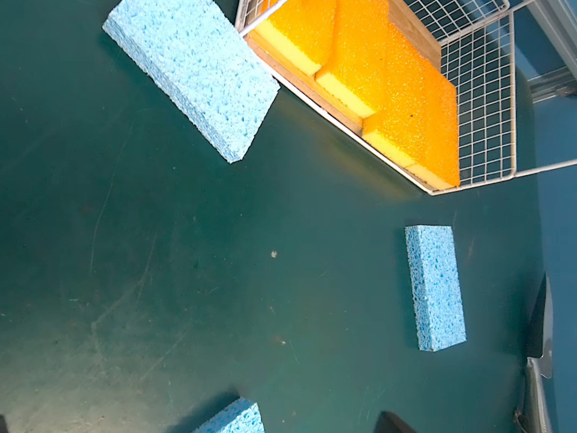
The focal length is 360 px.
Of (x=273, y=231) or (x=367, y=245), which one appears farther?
(x=367, y=245)

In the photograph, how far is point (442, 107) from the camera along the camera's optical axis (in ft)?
1.41

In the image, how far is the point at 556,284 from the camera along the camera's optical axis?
2.420 ft

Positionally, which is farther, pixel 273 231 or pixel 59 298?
pixel 273 231

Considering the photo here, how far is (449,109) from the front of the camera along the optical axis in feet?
1.45

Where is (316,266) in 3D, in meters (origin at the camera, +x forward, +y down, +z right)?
(0.313, 0.039, 0.019)

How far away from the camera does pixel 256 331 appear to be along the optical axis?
260mm

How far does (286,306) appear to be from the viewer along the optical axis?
283 millimetres

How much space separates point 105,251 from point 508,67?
703mm

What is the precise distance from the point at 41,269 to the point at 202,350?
0.11 meters

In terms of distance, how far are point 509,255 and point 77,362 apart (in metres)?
0.61

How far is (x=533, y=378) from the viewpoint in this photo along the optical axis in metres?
0.59

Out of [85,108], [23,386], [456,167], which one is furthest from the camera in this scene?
[456,167]

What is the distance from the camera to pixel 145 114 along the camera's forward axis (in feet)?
0.69

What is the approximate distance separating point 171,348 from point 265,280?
86 millimetres

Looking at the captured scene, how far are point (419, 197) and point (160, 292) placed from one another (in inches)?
13.03

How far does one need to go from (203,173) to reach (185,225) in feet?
0.12

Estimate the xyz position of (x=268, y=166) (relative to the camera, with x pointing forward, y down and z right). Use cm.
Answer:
(28.4, -3.5, -1.8)

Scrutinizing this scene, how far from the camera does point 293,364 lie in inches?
11.15

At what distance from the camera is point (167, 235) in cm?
21.4

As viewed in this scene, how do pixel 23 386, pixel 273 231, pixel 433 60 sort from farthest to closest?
pixel 433 60 → pixel 273 231 → pixel 23 386

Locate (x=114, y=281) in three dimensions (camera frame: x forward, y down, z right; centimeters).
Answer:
(18.6, 3.5, -9.7)
